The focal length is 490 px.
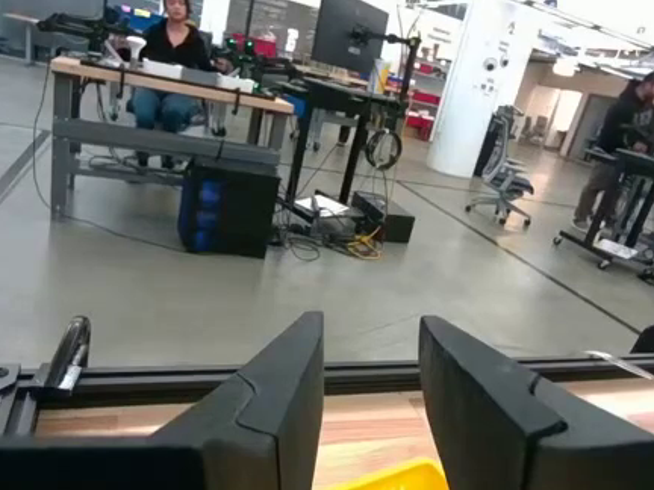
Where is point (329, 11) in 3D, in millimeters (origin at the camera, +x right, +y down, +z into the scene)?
(12, -1200, 2519)

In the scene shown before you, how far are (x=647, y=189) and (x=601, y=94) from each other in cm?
190.6

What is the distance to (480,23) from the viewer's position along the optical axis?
4.69 meters

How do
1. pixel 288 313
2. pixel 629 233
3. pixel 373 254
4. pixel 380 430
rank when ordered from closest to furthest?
pixel 380 430
pixel 288 313
pixel 373 254
pixel 629 233

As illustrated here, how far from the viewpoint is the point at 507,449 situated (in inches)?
2.54

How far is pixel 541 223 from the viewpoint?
449.0 cm

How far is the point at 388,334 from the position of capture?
2077mm

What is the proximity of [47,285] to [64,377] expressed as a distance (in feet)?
6.13

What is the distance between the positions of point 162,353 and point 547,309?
201.0cm

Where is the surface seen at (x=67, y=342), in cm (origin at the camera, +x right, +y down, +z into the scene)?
(-19.6, 7.4, 36.7)

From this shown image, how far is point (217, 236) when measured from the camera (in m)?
2.51

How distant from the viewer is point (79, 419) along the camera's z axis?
0.32 meters

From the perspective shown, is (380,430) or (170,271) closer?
(380,430)

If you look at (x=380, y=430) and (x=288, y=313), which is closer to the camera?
(x=380, y=430)

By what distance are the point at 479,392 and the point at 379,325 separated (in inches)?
82.77

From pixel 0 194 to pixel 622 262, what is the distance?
4.17m

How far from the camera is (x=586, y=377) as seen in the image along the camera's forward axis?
1.619 ft

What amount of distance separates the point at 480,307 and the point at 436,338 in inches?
101.12

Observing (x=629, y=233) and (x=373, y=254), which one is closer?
(x=373, y=254)

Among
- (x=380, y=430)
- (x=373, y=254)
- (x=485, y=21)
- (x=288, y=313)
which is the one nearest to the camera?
(x=380, y=430)

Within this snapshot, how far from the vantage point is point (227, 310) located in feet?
6.71

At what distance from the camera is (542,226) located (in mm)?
4384

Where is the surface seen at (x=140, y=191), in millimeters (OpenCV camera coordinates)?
(-1250, -358, 3278)
